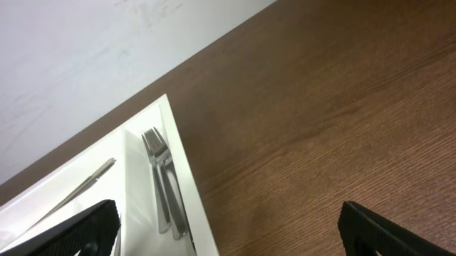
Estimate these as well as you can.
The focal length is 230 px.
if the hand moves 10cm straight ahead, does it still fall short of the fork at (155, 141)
Yep.
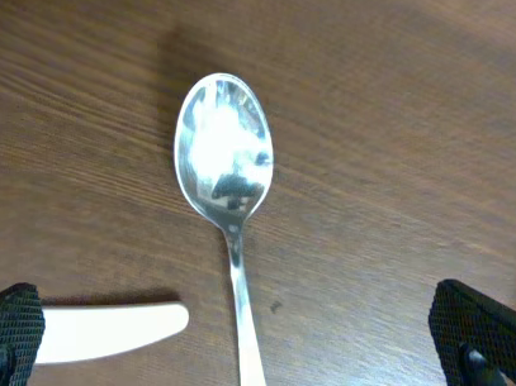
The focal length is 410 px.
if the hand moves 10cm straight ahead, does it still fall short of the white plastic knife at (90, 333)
Nope.
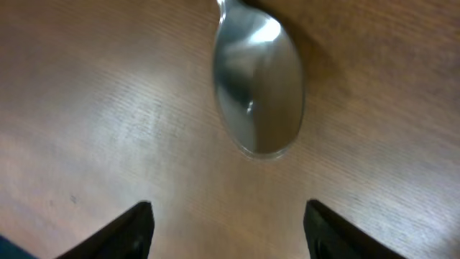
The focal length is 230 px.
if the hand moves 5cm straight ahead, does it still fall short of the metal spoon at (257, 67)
Nope.
